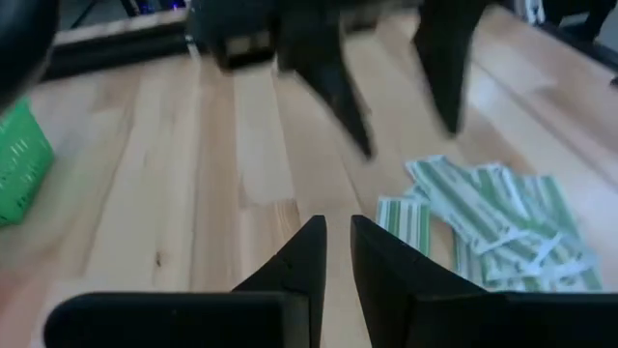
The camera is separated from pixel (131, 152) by 300mm.
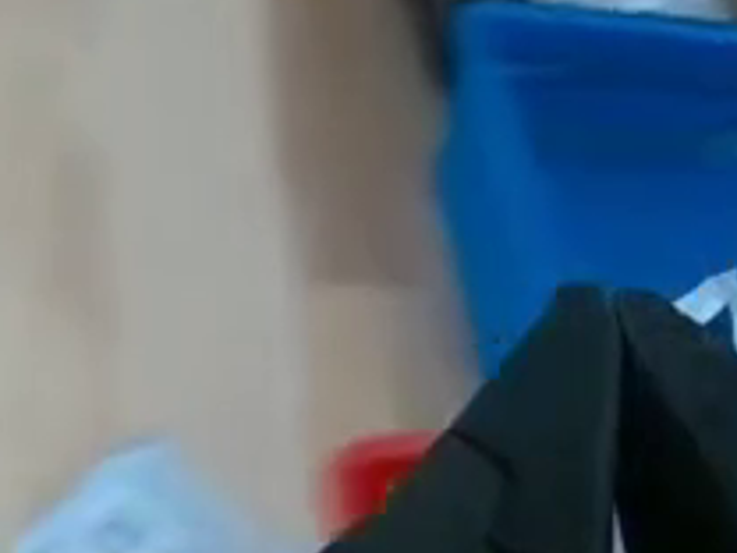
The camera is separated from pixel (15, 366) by 264mm.
